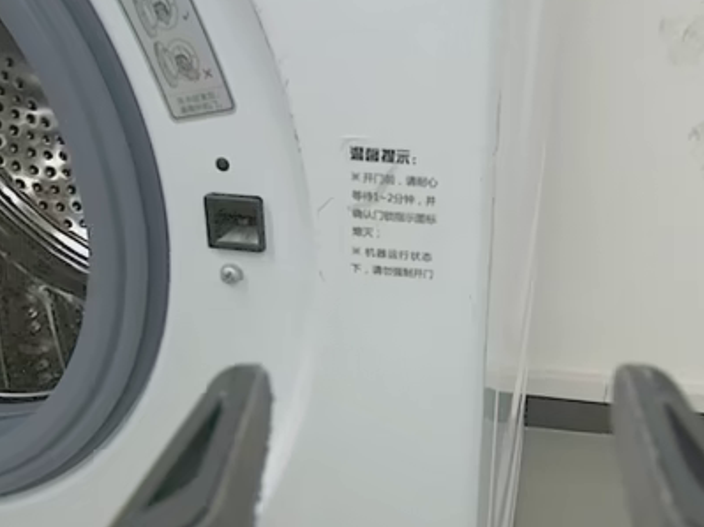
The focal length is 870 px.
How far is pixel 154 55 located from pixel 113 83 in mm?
22

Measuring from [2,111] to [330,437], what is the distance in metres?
0.590

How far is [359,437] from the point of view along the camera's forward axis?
347 millimetres

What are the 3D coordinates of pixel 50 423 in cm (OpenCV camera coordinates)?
(-13.9, 7.4, 40.9)

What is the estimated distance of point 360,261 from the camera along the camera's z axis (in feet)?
1.032

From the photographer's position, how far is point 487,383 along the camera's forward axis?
34.2 centimetres

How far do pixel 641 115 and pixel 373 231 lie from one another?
62.7 centimetres

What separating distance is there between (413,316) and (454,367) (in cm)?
2.6

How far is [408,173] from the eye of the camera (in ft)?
0.973

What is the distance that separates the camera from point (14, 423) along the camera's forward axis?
436mm

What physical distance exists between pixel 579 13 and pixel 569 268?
0.874 ft

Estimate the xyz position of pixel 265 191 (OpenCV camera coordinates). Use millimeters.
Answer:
(-32, -27, 334)

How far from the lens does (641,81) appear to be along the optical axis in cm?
84.1

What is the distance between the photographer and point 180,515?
8.4 centimetres

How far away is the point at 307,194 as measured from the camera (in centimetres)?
31.4

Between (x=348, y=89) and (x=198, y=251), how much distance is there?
0.335 feet

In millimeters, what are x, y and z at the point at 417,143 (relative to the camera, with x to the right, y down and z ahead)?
(21, -40, 292)

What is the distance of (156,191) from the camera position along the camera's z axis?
350 millimetres
